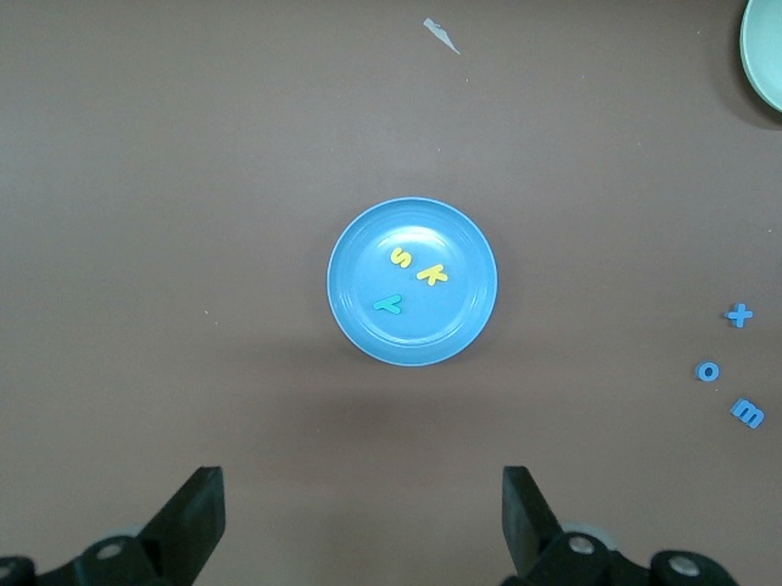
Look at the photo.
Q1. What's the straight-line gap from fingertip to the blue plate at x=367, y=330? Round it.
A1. Around 16 in, I'd say.

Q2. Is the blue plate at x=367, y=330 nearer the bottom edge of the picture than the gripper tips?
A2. No.

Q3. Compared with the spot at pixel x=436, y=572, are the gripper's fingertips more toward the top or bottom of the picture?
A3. The gripper's fingertips are closer to the top edge than the spot at pixel x=436, y=572.

